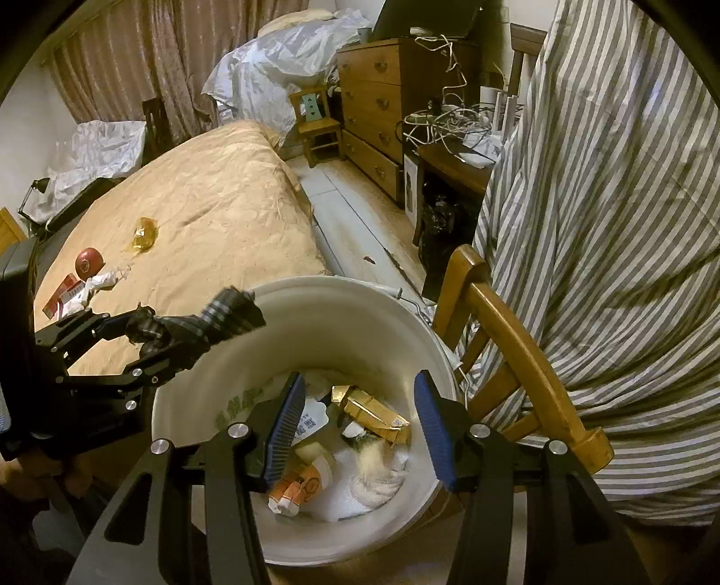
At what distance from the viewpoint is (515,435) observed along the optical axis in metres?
0.237

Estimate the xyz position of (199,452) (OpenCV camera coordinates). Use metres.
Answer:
(-0.049, 0.045, 0.065)

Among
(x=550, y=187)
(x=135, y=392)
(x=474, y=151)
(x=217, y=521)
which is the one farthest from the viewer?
(x=474, y=151)

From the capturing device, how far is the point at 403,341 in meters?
0.247

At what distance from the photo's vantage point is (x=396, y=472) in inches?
10.90

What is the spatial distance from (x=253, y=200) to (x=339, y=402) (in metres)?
0.356

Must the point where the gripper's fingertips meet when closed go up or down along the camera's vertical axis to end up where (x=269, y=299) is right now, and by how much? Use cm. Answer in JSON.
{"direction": "up", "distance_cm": 4.2}

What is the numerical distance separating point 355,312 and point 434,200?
75.4 centimetres

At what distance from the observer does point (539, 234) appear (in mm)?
419

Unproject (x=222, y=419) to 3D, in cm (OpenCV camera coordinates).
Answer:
(-15.4, 12.9, 26.5)

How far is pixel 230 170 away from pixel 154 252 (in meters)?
0.301

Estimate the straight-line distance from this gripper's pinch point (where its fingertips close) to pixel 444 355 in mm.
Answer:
89

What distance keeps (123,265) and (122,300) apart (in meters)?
0.124

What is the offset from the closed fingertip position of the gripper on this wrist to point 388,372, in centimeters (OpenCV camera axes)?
(3.2, 4.0, 17.8)

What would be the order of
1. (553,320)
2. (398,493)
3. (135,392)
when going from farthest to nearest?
(553,320)
(398,493)
(135,392)

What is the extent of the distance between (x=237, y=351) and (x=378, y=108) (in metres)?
1.250

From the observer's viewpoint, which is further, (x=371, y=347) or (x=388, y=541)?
(x=371, y=347)

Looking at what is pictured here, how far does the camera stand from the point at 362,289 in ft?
0.815

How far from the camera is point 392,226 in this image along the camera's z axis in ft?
3.960

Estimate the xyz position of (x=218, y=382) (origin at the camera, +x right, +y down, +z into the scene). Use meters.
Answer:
(-0.151, 0.082, 0.261)

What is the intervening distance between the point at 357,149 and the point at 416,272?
0.951 meters

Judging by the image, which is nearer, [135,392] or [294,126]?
[135,392]

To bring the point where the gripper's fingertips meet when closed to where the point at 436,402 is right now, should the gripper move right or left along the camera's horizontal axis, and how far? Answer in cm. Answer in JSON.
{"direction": "right", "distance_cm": 2.6}

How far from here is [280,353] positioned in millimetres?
319

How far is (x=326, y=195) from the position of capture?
143.8cm

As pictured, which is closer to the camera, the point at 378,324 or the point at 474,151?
the point at 378,324

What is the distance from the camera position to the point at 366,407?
327 mm
